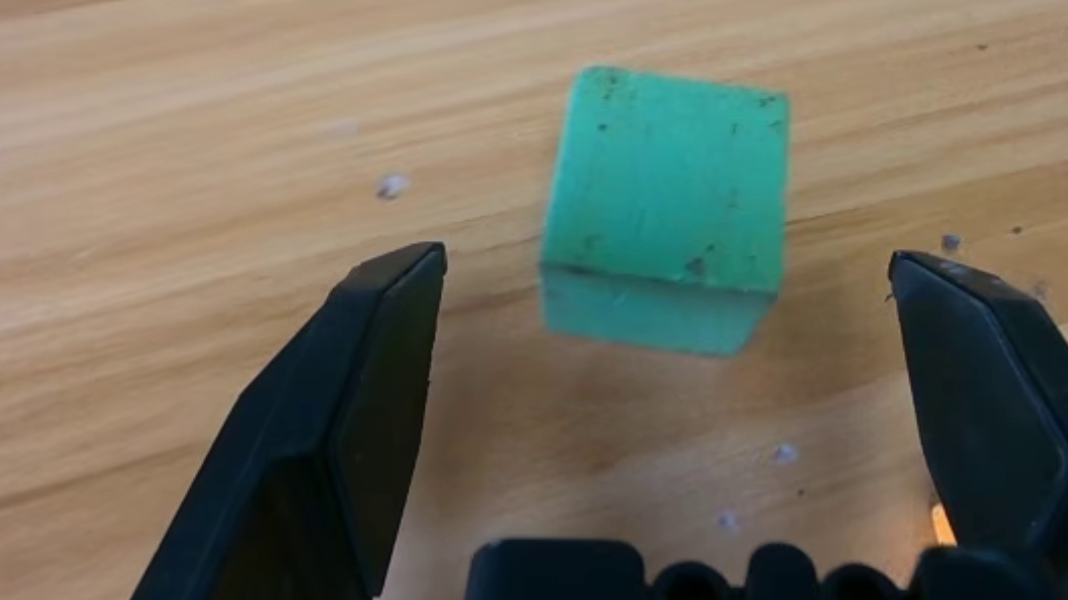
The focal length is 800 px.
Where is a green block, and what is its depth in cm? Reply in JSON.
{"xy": [665, 216], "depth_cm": 12.5}
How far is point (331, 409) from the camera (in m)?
0.078
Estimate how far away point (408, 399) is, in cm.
10.1
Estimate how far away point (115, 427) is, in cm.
15.1
